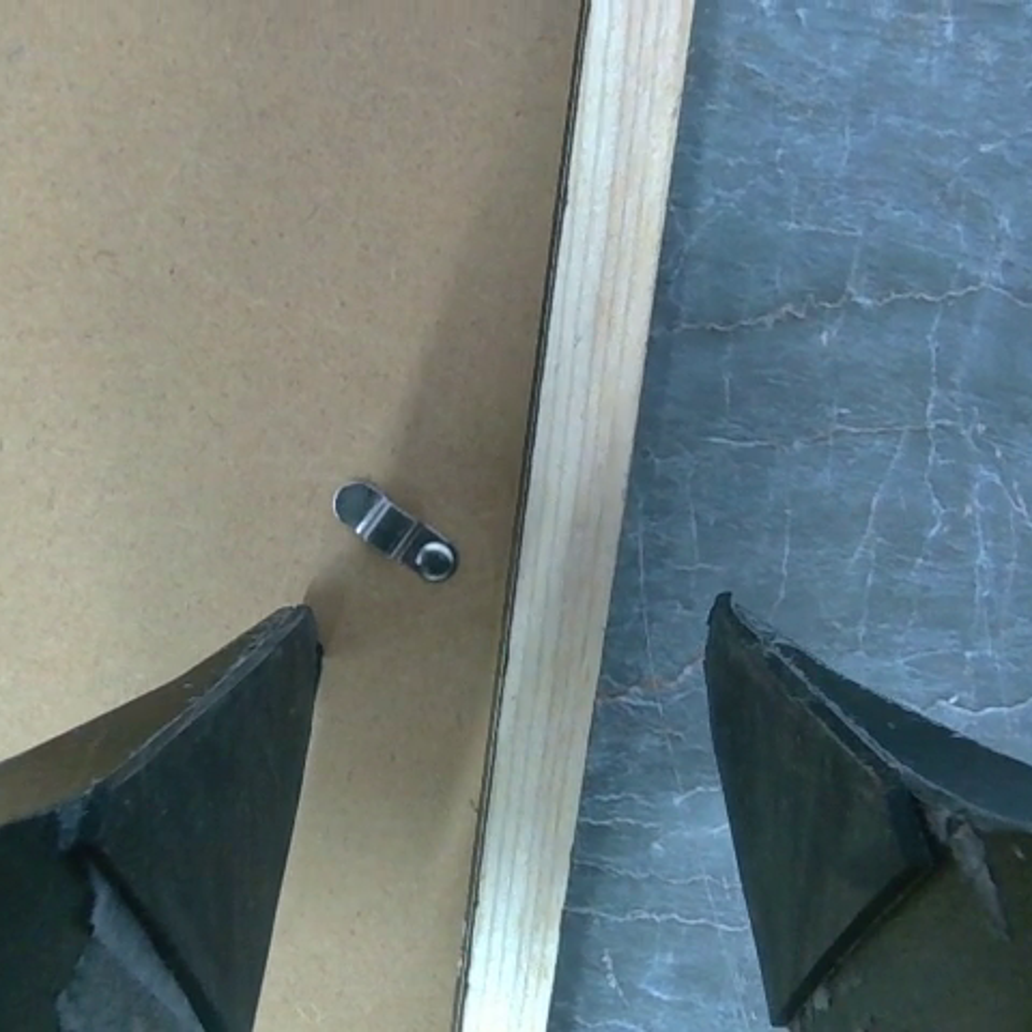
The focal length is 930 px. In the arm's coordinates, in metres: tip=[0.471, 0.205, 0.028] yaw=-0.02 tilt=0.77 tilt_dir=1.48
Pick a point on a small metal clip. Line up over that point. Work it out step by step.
Small metal clip: pixel (381, 525)
Going straight down, the gripper lands at: (510, 623)
Gap right in the image ≈ -0.021 m
Gap up in the image ≈ 0.015 m
Image right, in the arm's axes = (cos(yaw), sin(yaw)) = (cos(-0.02), sin(-0.02)) = (1.000, -0.020)
Image up, in the arm's axes = (-sin(yaw), cos(yaw)) = (0.020, 1.000)
Move = gap right × image right + gap up × image up = -0.021 × (1.000, -0.020) + 0.015 × (0.020, 1.000) = (-0.021, 0.015) m
Goal = tip + move = (0.471, 0.205) + (-0.021, 0.015) = (0.450, 0.220) m
Length of the move = √((-0.021)² + 0.015²) = 0.026 m
Lined up before the move (within 0.02 m)? 0.026 ≥ 0.02, so no
